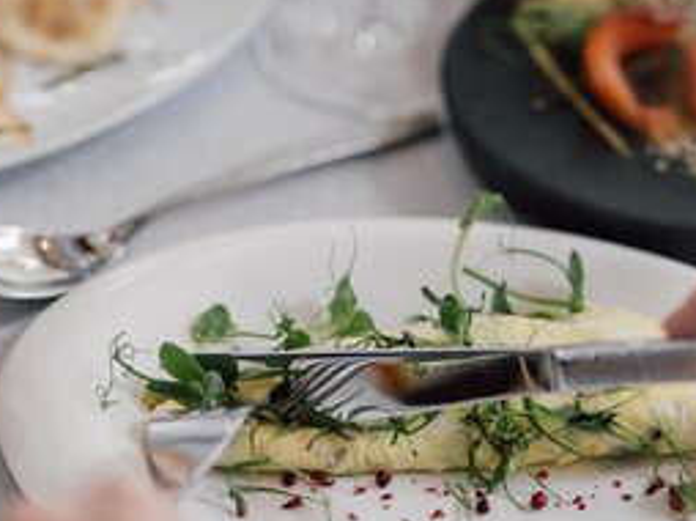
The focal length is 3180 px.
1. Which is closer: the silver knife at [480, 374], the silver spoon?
silver knife
